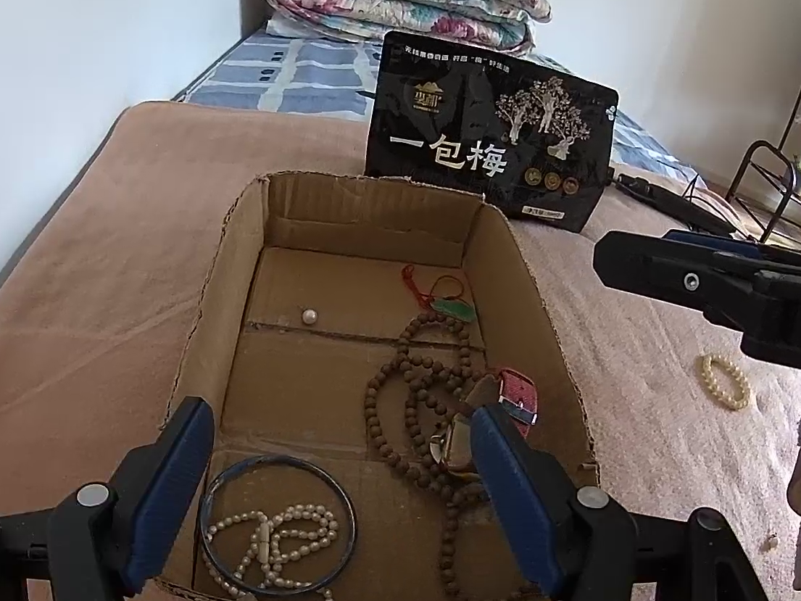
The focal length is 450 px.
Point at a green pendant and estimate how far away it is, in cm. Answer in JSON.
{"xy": [459, 309], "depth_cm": 29.3}
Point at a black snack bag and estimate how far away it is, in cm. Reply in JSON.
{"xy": [515, 133], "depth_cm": 37.3}
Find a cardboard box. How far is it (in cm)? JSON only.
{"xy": [326, 243], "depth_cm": 32.4}
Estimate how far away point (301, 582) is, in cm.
16.2
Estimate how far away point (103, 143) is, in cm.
44.2
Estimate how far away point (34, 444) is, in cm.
19.3
